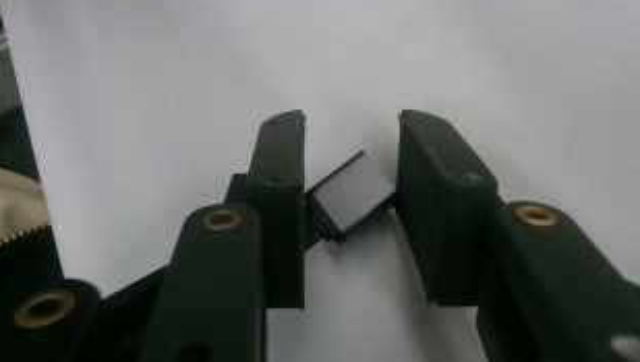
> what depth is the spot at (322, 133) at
The estimated depth of the spot at (322, 133) from the camera is 123 millimeters.
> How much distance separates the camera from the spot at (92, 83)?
From the viewpoint of this photo, the spot at (92, 83) is 145 millimeters away.
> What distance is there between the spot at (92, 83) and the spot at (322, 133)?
The spot at (92, 83) and the spot at (322, 133) are 80 millimeters apart.
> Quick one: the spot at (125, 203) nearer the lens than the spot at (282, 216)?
no
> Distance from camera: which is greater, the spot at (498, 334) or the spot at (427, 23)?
Seen from the camera, of the spot at (498, 334) and the spot at (427, 23) the further one is the spot at (427, 23).
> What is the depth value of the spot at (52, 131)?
In this image, the depth of the spot at (52, 131) is roughly 143 millimeters.
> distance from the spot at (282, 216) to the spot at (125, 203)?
Measured point to point, the spot at (282, 216) and the spot at (125, 203) are 74 millimeters apart.
